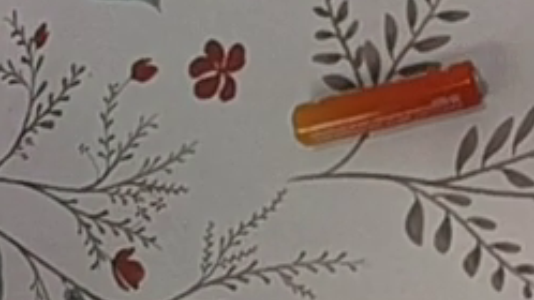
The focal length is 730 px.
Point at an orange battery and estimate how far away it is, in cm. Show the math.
Pixel: (449, 91)
Edges: (294, 131), (478, 82)
Size in the image = √((478 − 294)² + (131 − 82)²) = 190 px
Actual size ≈ 4.3 cm
Distance from the camera = focal length × actual size / size in the image = 730 × 4.3 / 190 = 16.5 cm
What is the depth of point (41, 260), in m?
0.204
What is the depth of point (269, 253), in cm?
17.7
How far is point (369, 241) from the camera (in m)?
0.167
